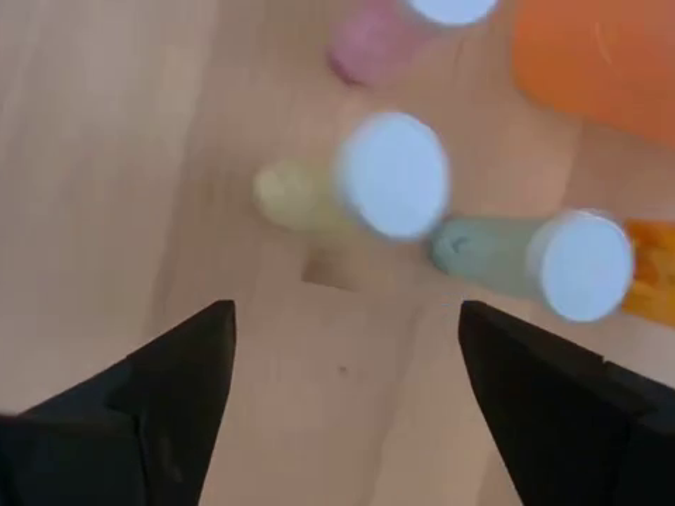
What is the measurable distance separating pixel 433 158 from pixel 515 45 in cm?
10.1

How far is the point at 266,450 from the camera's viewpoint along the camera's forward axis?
0.15 m

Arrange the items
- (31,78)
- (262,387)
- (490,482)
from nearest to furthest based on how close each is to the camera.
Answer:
(31,78) → (262,387) → (490,482)

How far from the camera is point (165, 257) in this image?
0.14 m

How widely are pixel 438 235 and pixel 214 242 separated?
79 millimetres

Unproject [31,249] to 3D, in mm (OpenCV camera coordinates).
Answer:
(-88, -1, 124)

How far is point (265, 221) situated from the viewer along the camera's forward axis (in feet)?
0.47

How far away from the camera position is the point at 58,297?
0.417ft

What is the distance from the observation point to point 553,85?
0.16 metres

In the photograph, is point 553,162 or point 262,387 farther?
point 553,162

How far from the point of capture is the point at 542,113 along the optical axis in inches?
6.89

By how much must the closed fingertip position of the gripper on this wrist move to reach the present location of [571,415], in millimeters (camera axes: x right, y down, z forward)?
(33, 7, -38)

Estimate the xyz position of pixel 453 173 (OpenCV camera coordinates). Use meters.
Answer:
(0.041, -0.028, 0.164)

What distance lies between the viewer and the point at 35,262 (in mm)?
124

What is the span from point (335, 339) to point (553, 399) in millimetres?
86

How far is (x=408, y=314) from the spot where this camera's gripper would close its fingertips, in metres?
0.06

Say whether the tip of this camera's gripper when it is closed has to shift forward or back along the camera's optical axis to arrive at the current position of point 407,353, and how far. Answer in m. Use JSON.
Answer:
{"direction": "forward", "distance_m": 0.053}

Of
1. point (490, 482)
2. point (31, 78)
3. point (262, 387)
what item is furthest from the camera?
point (490, 482)

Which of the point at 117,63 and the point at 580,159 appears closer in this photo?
the point at 117,63

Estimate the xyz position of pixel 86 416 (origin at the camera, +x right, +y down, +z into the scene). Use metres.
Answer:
(-0.032, 0.021, 0.056)

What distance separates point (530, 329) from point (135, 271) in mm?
108

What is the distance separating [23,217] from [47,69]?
0.138 feet

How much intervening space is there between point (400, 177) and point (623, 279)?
6.5 cm

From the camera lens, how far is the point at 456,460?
172 millimetres

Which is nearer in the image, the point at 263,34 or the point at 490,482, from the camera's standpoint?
the point at 263,34

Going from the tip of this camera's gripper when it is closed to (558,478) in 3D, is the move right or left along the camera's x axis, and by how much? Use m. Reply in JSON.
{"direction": "right", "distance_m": 0.033}

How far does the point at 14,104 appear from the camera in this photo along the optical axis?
119 mm
